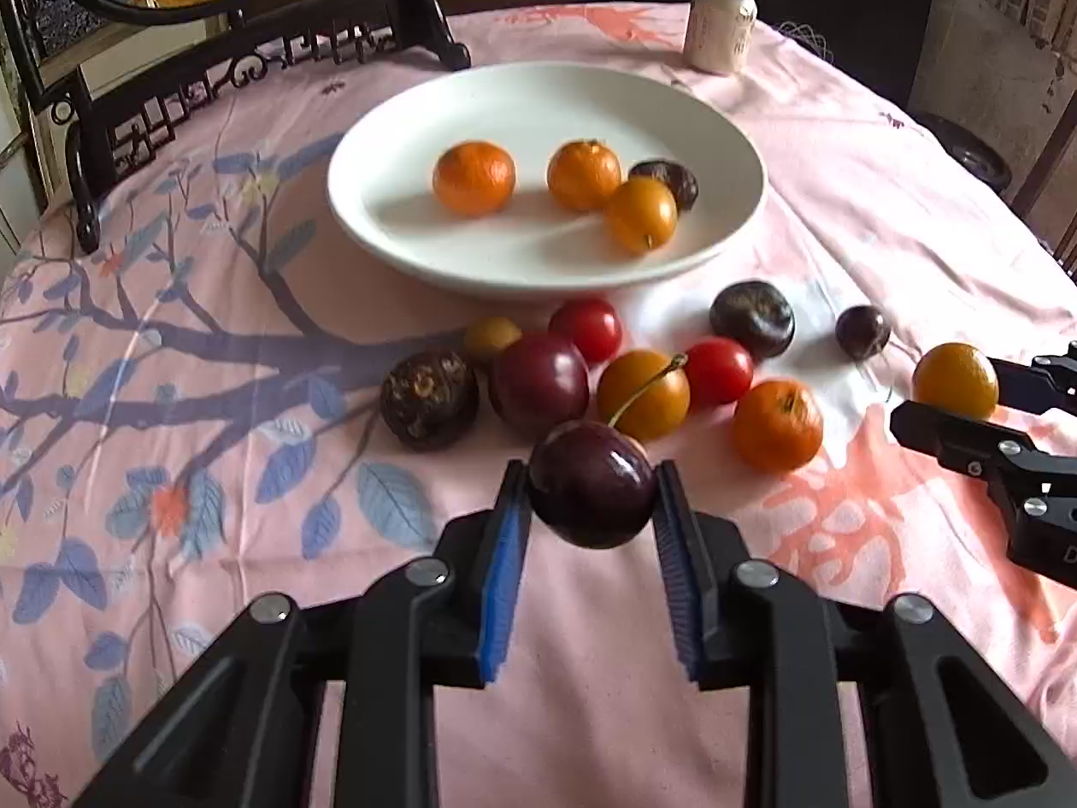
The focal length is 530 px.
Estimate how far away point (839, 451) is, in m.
0.213
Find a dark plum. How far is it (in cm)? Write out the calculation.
Position in the image: (591, 482)
Endpoints: (545, 437), (639, 531)
Apparent size = sqrt((639 - 545)^2 + (531 - 437)^2) = 133 px
Real size: about 3.0 cm
Distance = focal length * real size / apparent size = 530 * 3.0 / 133 = 12.0 cm
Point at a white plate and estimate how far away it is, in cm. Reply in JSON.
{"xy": [529, 246], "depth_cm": 26.9}
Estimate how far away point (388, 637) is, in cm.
6.0
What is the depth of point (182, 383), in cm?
21.0
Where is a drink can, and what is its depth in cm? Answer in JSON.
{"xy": [724, 8], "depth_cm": 41.2}
